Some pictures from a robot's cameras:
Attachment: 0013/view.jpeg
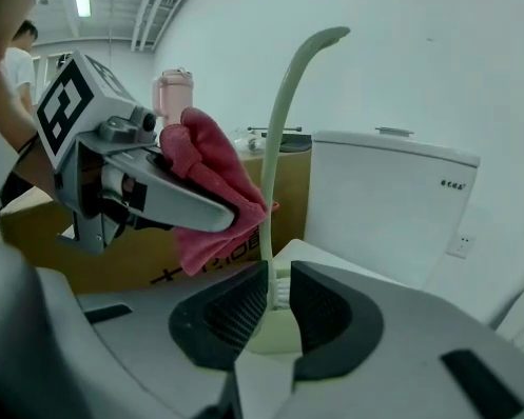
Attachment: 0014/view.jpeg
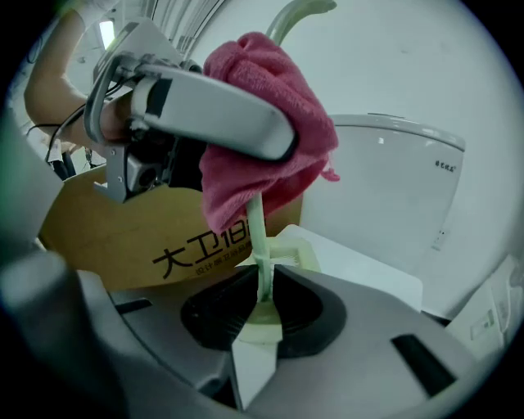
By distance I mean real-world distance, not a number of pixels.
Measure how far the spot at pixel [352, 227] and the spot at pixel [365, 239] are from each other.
4.5 cm.
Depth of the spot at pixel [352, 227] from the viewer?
26.7 cm.
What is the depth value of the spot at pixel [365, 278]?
18.7 cm.
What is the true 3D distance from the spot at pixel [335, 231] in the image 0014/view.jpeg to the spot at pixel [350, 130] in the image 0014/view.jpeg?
25.1 cm.
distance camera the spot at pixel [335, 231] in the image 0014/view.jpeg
30.4 cm.
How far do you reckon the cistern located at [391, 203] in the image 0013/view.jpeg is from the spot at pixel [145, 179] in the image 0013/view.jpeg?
38.7 cm.
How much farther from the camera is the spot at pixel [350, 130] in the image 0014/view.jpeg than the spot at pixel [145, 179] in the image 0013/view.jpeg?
12.1 cm.
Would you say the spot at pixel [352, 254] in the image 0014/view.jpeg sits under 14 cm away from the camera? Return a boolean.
False
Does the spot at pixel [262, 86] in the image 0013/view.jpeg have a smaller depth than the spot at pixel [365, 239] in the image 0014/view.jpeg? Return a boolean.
False
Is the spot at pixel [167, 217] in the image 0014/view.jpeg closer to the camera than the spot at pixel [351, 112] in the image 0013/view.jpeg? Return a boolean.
True
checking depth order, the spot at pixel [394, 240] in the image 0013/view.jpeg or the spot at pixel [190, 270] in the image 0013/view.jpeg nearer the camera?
The spot at pixel [190, 270] in the image 0013/view.jpeg.
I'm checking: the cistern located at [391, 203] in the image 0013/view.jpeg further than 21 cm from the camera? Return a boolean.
True
